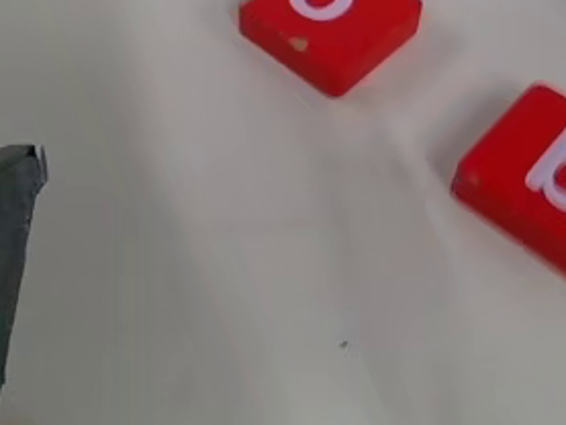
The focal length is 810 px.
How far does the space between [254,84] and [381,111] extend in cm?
3.0

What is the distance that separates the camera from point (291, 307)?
0.500 feet

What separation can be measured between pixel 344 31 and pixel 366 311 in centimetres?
6.6

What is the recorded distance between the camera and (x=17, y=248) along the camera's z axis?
0.10 metres

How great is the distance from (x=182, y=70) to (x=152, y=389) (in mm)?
77

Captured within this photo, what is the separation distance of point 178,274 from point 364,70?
0.06 metres

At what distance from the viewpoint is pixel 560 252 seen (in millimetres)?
154

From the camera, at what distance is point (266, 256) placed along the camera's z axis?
0.521ft

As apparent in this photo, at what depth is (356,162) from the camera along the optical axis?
0.560 feet

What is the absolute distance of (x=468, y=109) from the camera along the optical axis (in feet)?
0.58

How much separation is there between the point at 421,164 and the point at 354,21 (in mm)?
38

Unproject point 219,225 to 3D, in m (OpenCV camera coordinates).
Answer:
(-0.013, 0.002, 0.163)

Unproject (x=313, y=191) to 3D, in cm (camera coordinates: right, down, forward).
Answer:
(0.6, -0.5, 16.7)

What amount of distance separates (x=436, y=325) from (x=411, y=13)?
0.07 metres

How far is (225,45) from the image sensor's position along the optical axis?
19.1 centimetres

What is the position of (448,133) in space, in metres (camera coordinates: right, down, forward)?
(0.036, -0.017, 0.174)

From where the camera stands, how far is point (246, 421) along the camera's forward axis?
0.14 meters

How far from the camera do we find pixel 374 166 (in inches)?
6.71
